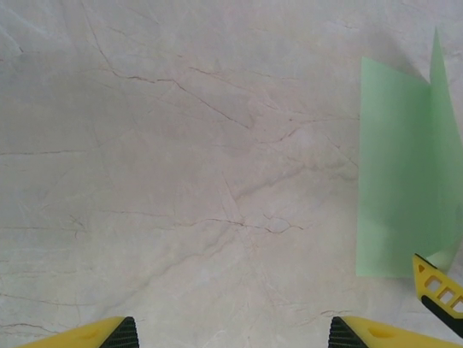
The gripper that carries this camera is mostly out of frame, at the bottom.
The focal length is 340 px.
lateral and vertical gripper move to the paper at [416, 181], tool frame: Right 175 mm; down 44 mm.
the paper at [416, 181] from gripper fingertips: 288 mm.
